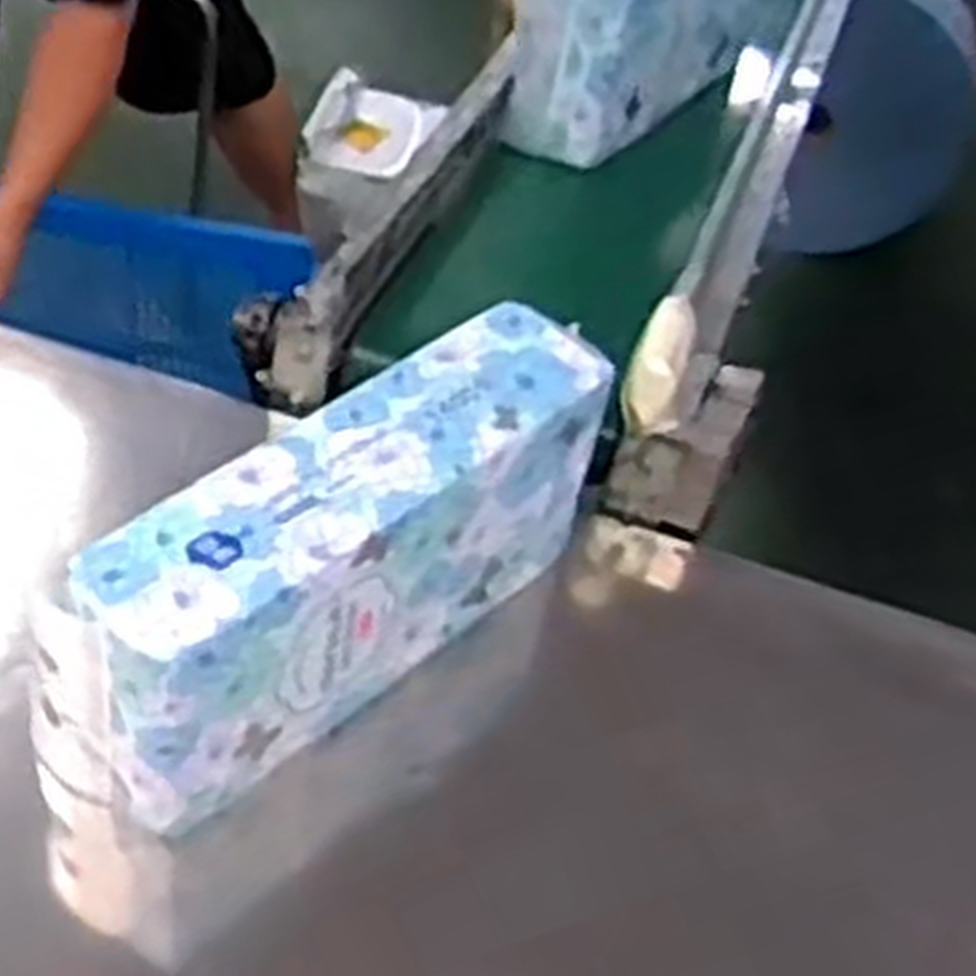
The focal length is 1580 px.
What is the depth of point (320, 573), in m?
0.860
